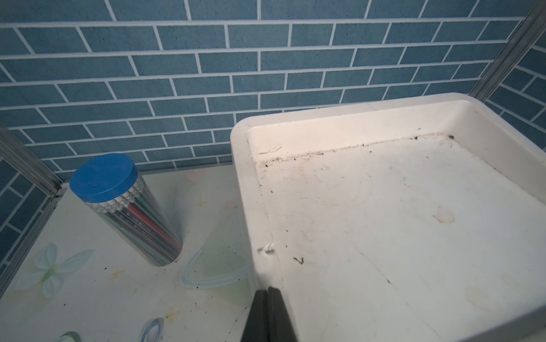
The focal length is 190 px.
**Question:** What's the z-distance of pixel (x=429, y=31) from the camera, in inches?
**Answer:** 16.1

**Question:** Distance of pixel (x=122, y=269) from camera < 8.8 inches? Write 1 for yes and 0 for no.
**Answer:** 0

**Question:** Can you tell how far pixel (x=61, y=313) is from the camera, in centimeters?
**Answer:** 31.0

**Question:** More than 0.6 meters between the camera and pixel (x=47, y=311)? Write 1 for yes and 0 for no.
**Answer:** 0

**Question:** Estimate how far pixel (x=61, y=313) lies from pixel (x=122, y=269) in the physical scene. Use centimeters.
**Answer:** 9.4

